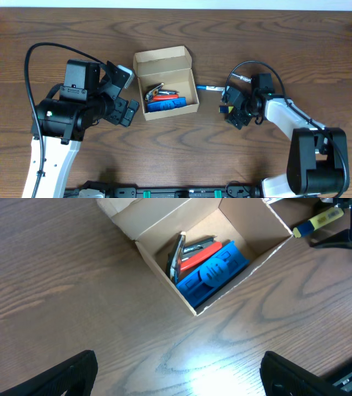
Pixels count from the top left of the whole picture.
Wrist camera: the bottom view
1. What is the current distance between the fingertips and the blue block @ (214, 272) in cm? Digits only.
24.9
